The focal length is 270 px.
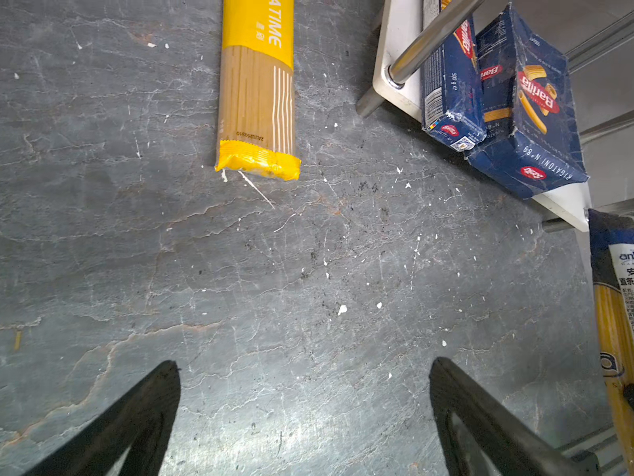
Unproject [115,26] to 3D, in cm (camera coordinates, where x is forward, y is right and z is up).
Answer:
(23.9, -19.4, 18.9)

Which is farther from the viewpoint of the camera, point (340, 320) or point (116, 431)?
point (340, 320)

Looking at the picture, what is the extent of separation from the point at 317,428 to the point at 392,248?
0.205 metres

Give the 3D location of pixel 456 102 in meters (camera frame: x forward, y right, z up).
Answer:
(0.292, 0.152, 0.139)

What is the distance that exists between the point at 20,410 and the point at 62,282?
77mm

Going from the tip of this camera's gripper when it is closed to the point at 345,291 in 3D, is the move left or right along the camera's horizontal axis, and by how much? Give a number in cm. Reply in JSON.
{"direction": "right", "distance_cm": 3.6}

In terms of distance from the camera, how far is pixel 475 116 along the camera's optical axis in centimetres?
30.4

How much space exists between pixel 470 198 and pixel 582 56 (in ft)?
1.770

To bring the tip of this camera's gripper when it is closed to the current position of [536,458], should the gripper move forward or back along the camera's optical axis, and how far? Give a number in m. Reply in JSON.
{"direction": "back", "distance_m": 0.035}

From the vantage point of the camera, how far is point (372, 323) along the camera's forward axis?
313 millimetres

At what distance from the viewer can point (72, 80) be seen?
21.5 centimetres

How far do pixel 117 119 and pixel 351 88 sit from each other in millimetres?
287

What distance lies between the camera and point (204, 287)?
236 millimetres

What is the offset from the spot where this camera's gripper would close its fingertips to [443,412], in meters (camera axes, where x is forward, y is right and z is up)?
(-0.004, 0.046, -0.007)

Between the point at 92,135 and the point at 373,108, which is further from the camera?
the point at 373,108

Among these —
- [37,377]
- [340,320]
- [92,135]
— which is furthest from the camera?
[340,320]

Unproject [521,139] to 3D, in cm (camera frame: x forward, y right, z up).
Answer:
(29.7, 22.5, 10.1)

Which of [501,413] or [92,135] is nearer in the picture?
[501,413]

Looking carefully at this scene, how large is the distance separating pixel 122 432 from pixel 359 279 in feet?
0.882

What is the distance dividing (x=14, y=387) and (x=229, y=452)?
15.4 cm

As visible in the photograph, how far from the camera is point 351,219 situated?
327 millimetres

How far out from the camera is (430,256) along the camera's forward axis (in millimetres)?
381

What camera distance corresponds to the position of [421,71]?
0.337 meters

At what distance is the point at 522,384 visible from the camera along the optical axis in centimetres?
41.7

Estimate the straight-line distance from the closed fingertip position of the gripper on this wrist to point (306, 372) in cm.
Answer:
18.6

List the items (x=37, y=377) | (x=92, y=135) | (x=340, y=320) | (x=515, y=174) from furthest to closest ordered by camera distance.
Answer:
(x=515, y=174) > (x=340, y=320) > (x=92, y=135) > (x=37, y=377)

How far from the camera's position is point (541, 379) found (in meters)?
0.444
